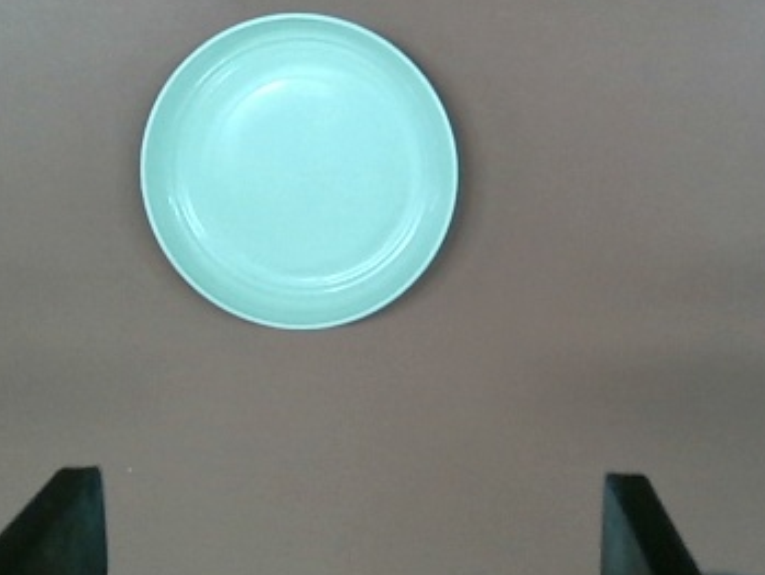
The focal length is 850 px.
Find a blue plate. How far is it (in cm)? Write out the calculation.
Position in the image: (297, 156)
Opposite edges: (141, 171), (457, 171)
Size in pixels = 457 - 141 = 316 px
True size ~ 19.8 cm
Distance = focal length * true size / size in pixels = 850 * 19.8 / 316 = 53.3 cm
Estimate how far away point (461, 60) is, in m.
0.543
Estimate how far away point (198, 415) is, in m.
0.575
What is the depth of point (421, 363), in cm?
56.6
